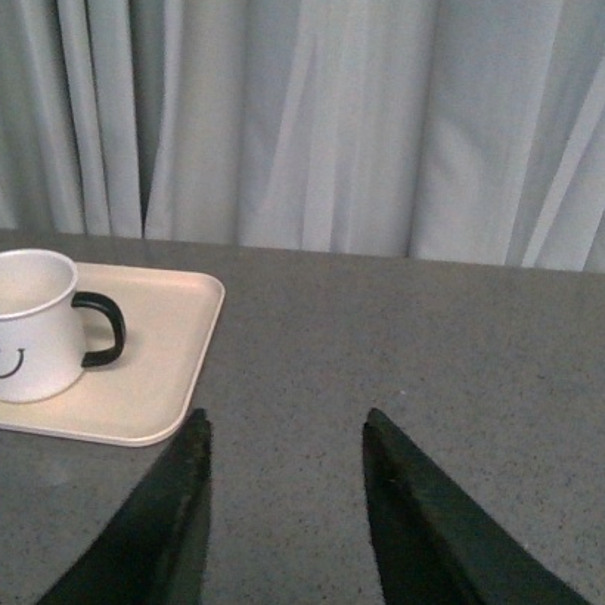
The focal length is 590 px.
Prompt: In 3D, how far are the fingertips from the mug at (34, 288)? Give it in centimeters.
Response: 39.9 cm

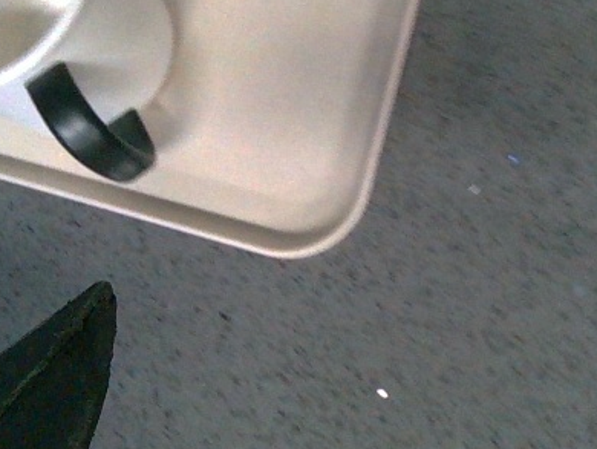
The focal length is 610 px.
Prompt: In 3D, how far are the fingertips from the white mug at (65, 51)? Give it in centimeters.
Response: 14.0 cm

